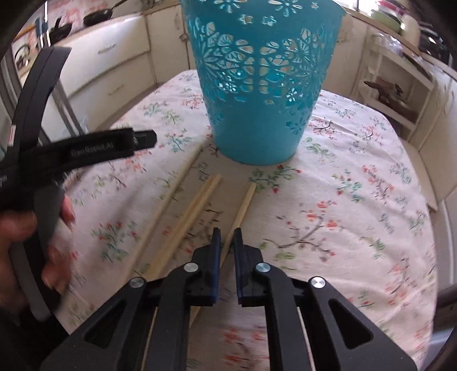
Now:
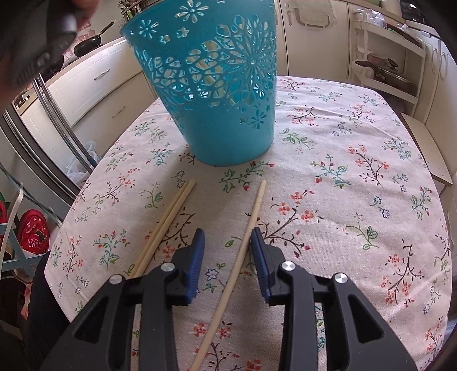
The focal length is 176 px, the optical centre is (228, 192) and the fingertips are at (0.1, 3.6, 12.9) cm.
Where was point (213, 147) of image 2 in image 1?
[249, 144]
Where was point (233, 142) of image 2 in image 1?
[271, 143]
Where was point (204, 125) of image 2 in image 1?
[250, 120]
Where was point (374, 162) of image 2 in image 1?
[382, 183]
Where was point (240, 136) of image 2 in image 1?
[279, 138]
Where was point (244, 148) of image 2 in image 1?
[277, 150]
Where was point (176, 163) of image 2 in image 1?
[196, 153]
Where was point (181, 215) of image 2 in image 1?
[206, 211]
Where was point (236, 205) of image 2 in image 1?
[267, 207]
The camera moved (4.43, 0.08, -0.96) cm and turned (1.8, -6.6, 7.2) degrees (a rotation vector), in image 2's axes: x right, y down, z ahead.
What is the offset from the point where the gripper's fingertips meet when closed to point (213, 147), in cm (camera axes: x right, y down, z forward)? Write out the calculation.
Match in image 1: (249, 144)
Lens distortion: small
Without the rotation = (249, 144) rotated by (-1.8, 6.6, -7.2) degrees = (264, 146)
Disparity in x = 264 - 213 = 51 px
Pixels from centre = 264 - 228 = 36 px
Depth = (focal length · move right - pixels from centre · move ahead) / disparity = (176 · 4.43 - 36 · (-0.96)) / 51 = (779.68 - (-34.56)) / 51 = 814.24 / 51 = 16.0 cm
Right of the camera = (x - centre x) · depth / focal length = (213 - 228) · 16.0 / 176 = -1.4 cm
Down from the camera = (y - centre y) · depth / focal length = (147 - 192) · 16.0 / 176 = -4.1 cm
Offset = (right, down, depth) - fingertips = (-1.4, -4.1, 16.0) - (0.1, 3.6, 12.9) = (-1.5, -7.7, 3.1) cm
Between the fingers? no
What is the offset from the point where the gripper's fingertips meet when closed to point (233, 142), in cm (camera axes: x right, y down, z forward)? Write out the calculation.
Match in image 1: (271, 143)
Lens distortion: small
Without the rotation = (271, 143) rotated by (-1.8, 6.6, -7.2) degrees = (286, 141)
Disparity in x = 286 - 233 = 53 px
Pixels from centre = 286 - 228 = 58 px
Depth = (focal length · move right - pixels from centre · move ahead) / disparity = (176 · 4.43 - 58 · (-0.96)) / 53 = (779.68 - (-55.68)) / 53 = 835.36 / 53 = 15.8 cm
Right of the camera = (x - centre x) · depth / focal length = (233 - 228) · 15.8 / 176 = 0.4 cm
Down from the camera = (y - centre y) · depth / focal length = (142 - 192) · 15.8 / 176 = -4.5 cm
Offset = (right, down, depth) - fingertips = (0.4, -4.5, 15.8) - (0.1, 3.6, 12.9) = (0.3, -8.1, 2.9) cm
Between the fingers? no
